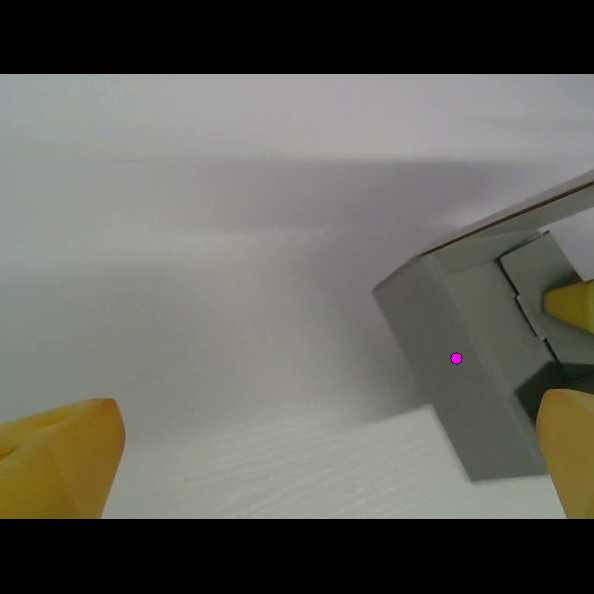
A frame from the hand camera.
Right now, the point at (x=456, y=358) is 4.5 inches from the gripper tips.
